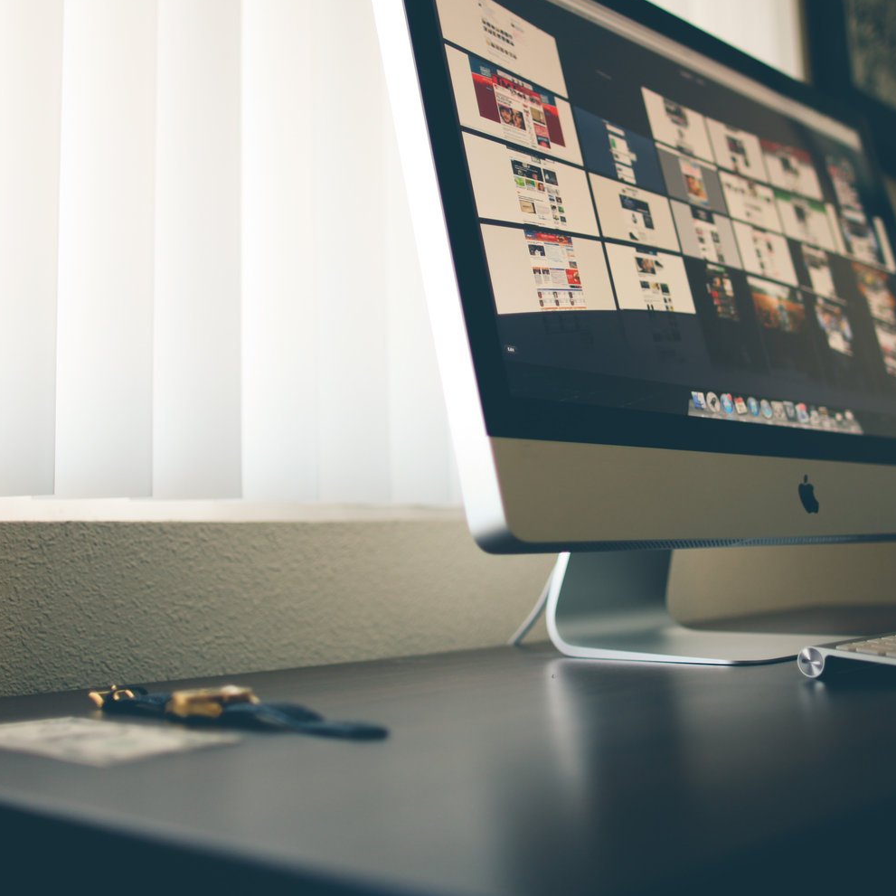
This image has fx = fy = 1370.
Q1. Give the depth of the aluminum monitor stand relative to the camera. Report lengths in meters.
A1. Roughly 1.012 meters.

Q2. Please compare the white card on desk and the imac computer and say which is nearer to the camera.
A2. The white card on desk.

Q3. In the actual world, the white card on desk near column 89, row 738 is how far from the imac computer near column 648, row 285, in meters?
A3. Roughly 0.457 meters.

